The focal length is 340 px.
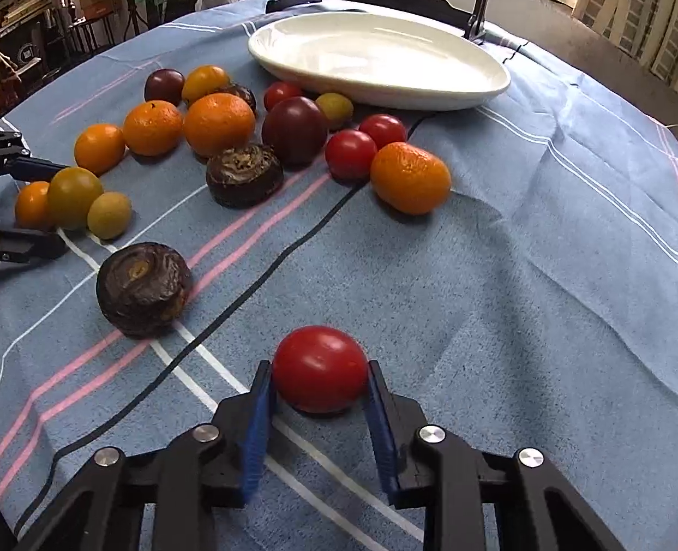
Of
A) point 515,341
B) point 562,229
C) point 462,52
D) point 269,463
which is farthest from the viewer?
point 462,52

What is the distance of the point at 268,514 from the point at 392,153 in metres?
0.167

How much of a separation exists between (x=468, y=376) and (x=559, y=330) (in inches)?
2.36

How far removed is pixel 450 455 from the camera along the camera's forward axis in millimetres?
68

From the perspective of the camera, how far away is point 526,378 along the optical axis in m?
0.124

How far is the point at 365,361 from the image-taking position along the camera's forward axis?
0.111 metres

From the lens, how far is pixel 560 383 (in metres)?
0.122

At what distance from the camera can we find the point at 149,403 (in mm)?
108

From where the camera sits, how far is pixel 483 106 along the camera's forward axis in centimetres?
26.9

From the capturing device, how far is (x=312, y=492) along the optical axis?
98mm

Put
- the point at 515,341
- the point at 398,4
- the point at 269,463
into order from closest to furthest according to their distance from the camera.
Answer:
the point at 269,463, the point at 515,341, the point at 398,4

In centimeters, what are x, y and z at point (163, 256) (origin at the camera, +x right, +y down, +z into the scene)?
(-7.4, -0.8, 12.8)

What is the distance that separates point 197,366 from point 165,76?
24.0 centimetres

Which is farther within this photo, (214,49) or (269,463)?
(214,49)

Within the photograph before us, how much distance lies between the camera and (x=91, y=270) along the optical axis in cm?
13.8

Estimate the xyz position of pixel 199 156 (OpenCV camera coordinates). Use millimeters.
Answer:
(-89, -77, 194)

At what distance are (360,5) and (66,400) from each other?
68.9 centimetres

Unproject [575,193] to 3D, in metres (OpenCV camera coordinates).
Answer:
(0.187, -0.066, 0.211)

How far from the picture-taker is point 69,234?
15.1 cm

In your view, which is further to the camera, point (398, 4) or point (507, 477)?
point (398, 4)

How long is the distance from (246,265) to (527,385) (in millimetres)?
137

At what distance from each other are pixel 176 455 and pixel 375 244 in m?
0.128

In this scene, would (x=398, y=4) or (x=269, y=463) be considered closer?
(x=269, y=463)
